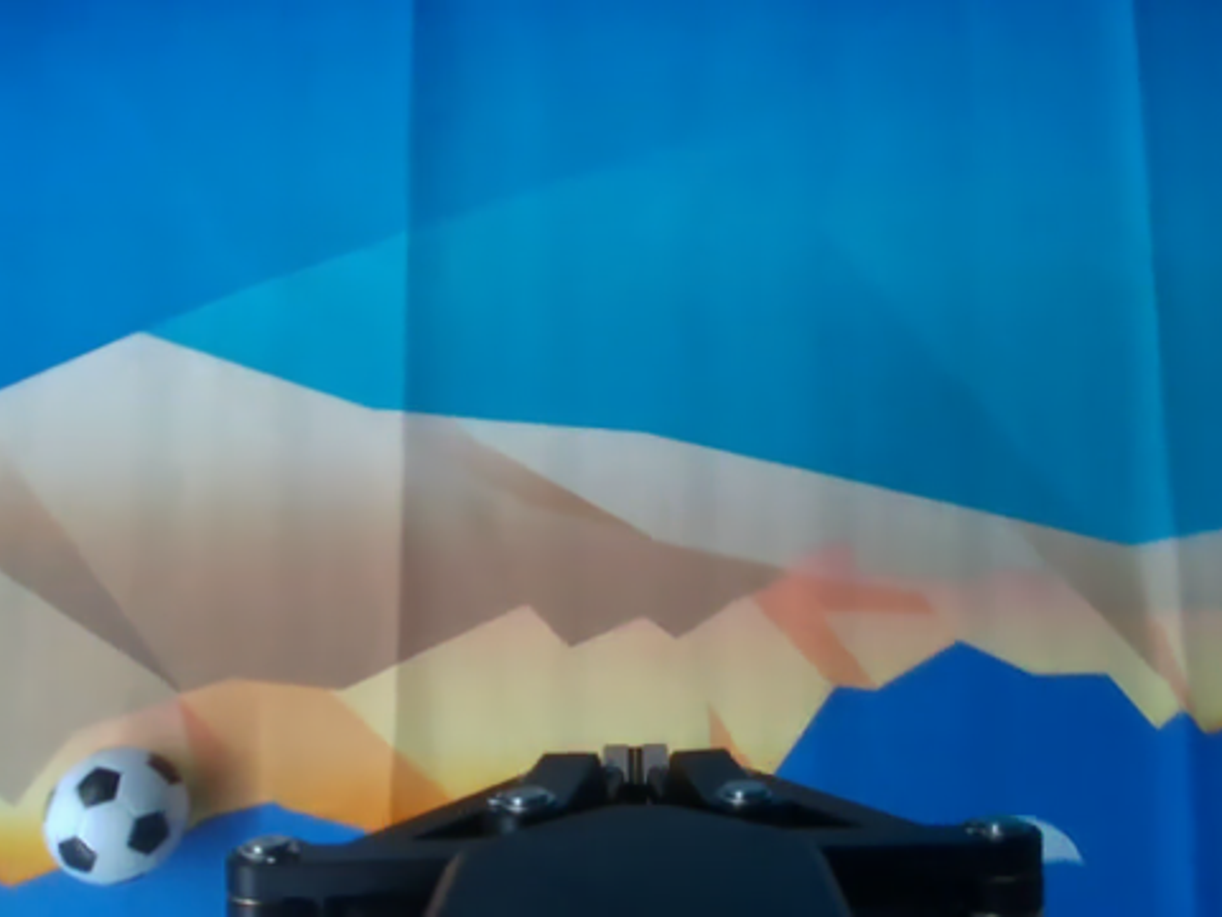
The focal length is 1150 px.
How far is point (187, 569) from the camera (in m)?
0.336
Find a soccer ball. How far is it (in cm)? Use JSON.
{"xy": [120, 801], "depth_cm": 29.9}
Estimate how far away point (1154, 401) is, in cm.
34.8
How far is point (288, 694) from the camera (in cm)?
33.3
